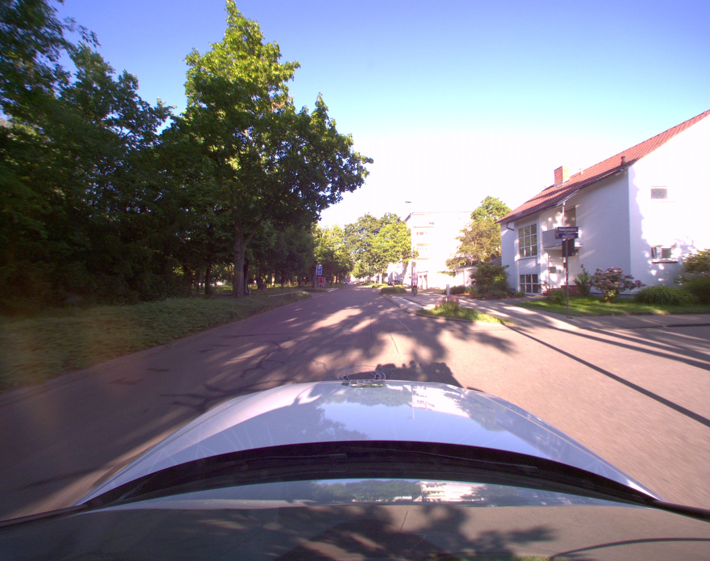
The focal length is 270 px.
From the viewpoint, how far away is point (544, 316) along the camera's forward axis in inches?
384

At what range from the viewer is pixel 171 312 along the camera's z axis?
785cm

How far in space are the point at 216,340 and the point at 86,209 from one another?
1006 centimetres

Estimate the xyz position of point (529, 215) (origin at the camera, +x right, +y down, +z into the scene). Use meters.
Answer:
(11.55, -4.27, 18.05)

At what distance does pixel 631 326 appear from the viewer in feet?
26.7

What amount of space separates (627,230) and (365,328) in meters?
14.1

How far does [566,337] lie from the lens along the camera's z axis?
265 inches

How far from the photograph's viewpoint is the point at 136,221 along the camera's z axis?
13.0 meters

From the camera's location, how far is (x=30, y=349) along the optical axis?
4.75 meters

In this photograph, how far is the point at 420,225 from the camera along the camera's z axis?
5381cm

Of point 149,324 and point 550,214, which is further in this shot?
point 550,214

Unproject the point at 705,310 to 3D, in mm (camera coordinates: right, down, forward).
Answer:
(12711, 1145, 9770)

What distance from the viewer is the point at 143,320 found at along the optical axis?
6885 mm

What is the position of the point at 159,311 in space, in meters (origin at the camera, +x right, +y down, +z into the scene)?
(-5.79, 0.92, 7.68)

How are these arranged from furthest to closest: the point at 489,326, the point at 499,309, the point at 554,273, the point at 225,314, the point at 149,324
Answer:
the point at 554,273
the point at 499,309
the point at 225,314
the point at 489,326
the point at 149,324

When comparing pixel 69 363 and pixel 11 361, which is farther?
pixel 69 363

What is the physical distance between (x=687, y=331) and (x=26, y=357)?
48.3 ft

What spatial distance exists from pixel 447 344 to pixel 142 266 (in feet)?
50.2

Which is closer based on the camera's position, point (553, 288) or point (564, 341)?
point (564, 341)

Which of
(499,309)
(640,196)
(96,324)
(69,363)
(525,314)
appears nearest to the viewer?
(69,363)

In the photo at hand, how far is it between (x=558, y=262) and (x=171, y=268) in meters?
23.8

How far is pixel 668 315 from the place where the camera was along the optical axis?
376 inches

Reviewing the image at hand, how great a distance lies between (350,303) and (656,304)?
14.2m
